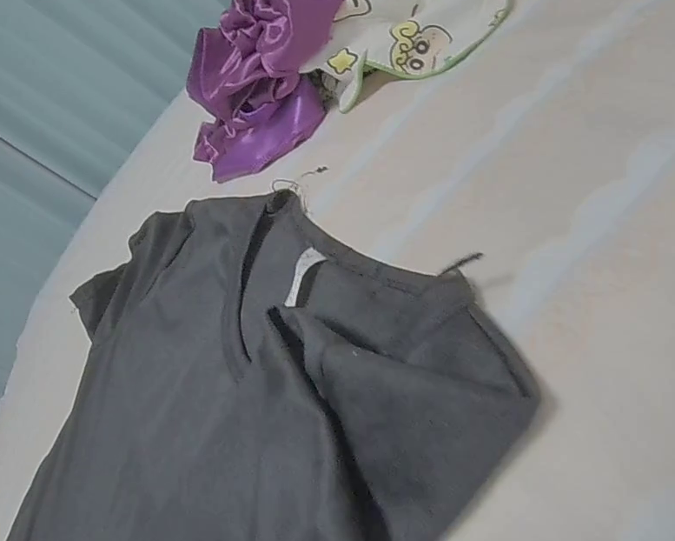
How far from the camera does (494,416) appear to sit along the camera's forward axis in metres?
0.107

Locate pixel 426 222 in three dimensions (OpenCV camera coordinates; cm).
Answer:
(3.7, -2.1, 19.1)

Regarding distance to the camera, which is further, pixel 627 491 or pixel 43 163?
pixel 43 163

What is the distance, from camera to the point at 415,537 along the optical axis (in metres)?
0.103

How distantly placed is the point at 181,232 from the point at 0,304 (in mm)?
1741

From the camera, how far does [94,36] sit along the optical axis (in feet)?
4.532

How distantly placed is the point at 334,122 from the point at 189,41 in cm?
143.0

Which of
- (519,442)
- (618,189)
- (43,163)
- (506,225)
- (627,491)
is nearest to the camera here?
(627,491)

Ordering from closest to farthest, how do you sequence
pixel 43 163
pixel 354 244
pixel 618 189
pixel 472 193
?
pixel 618 189 → pixel 472 193 → pixel 354 244 → pixel 43 163

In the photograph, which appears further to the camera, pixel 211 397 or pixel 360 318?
pixel 211 397

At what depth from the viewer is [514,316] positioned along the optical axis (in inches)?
5.20

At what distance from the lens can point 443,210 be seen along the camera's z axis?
0.187m

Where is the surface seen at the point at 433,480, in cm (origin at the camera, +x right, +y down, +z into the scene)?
(2.5, 5.5, 10.8)

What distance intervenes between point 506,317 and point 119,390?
0.955 feet

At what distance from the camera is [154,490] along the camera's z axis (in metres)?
0.217

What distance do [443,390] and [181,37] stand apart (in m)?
1.679

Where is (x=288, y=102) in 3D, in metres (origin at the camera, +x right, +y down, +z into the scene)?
(-0.038, -0.126, 0.342)

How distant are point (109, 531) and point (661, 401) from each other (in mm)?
290

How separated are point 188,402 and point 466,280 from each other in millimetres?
166

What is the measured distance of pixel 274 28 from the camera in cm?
28.4

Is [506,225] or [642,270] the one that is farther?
[506,225]

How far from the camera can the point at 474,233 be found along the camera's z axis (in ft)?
0.546

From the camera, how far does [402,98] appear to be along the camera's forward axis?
274mm
